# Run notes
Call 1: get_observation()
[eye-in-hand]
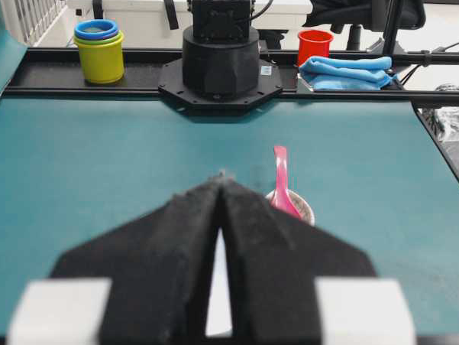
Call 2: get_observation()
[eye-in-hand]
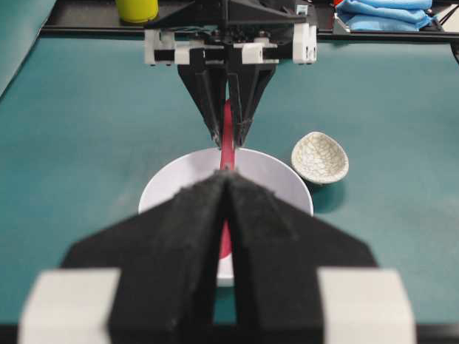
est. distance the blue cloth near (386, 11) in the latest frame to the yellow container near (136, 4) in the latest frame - 43.7 centimetres.
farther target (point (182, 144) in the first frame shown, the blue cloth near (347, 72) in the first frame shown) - The blue cloth near (347, 72) in the first frame shown.
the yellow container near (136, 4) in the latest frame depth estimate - 81.0 centimetres.
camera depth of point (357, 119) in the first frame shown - 83.9 centimetres.
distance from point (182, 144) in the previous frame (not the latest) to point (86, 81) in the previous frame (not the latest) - 31.6 centimetres.
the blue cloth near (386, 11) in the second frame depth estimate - 82.3 centimetres.
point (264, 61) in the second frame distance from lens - 34.4 centimetres.
